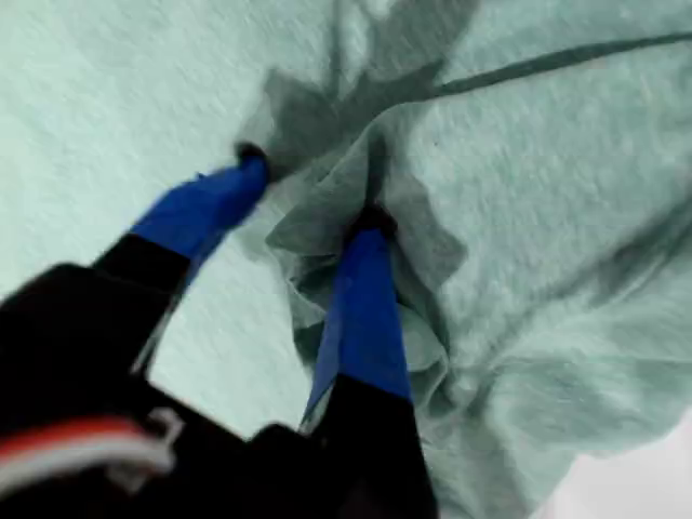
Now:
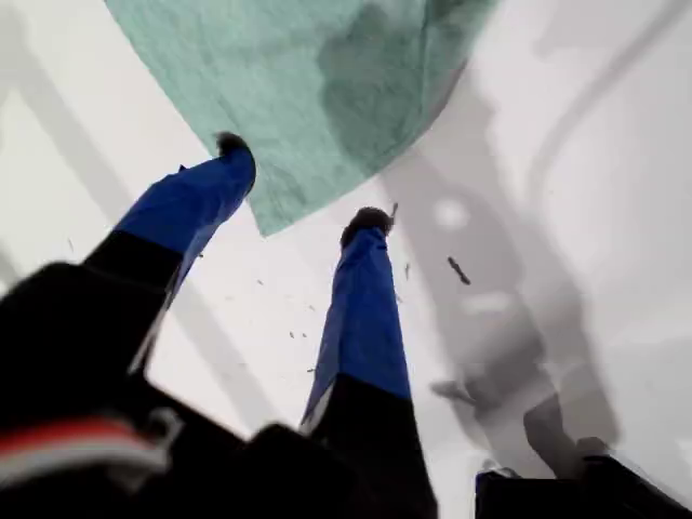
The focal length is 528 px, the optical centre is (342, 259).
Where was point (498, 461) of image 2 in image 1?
out of view
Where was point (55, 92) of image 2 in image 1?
out of view
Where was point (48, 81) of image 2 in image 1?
out of view
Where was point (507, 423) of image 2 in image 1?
out of view
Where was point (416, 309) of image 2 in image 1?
out of view
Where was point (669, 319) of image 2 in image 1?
out of view
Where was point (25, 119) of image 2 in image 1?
out of view
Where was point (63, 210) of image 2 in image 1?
out of view
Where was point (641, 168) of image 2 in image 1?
out of view
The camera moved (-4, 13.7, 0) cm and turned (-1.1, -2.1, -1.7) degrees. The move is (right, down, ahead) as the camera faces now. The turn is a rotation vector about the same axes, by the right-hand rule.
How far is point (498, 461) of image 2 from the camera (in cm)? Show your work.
In image 1: out of view, so can't triangulate
Depth ≈ 29.1 cm
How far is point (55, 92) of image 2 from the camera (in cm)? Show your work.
In image 1: out of view, so can't triangulate
Depth ≈ 29.2 cm
